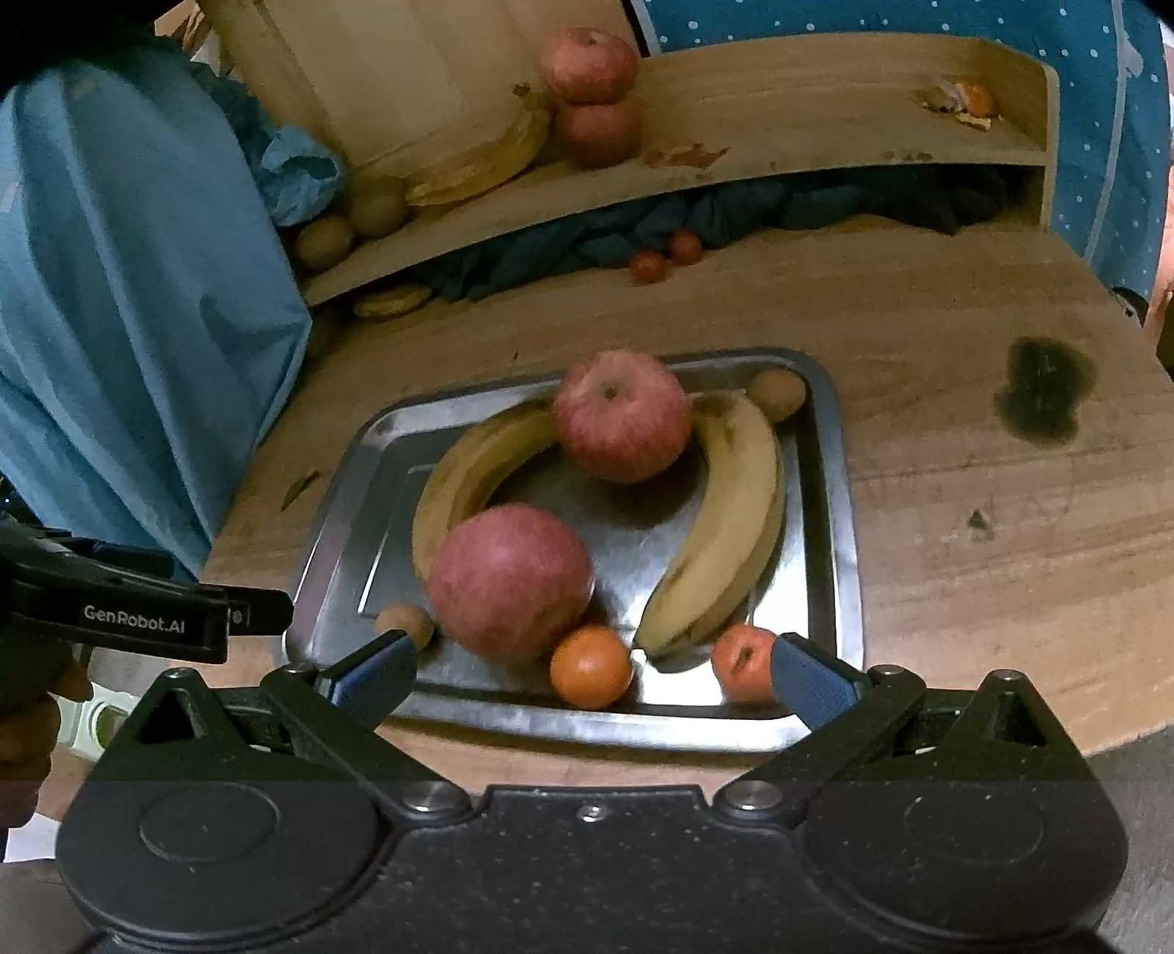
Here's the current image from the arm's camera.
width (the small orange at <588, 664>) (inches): 1.3
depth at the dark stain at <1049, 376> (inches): 8.7
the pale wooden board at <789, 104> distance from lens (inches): 13.3
